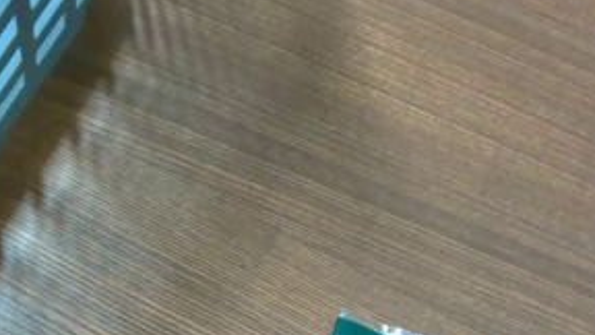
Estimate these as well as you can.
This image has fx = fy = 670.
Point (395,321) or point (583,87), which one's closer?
point (395,321)
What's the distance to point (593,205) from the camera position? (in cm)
about 39.0 cm
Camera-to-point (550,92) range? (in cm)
about 41.6 cm
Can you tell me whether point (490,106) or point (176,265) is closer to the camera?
point (176,265)
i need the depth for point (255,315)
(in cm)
about 32.7 cm
